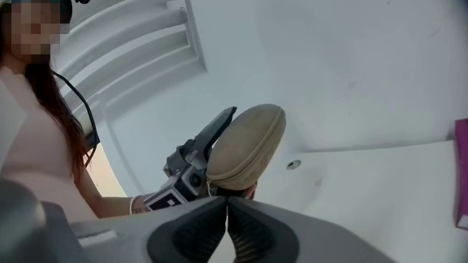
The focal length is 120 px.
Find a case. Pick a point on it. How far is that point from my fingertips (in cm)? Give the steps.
Where the fingertips would meet: at (219, 194), depth: about 10.7 cm
Case: at (248, 142), depth: about 13.1 cm
Forward = object depth - fingertip depth = 13.1 - 10.7 = 2.4 cm
Right of the fingertips: about 2.9 cm
Down from the fingertips: about -4.7 cm
Straight-line distance = sqrt(forward^2 + right^2 + down^2) = sqrt(2.4^2 + 2.9^2 + (-4.7)^2) = 6.0 cm
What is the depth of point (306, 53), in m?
0.31
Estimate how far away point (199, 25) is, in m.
0.70
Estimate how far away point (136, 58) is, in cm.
84.5
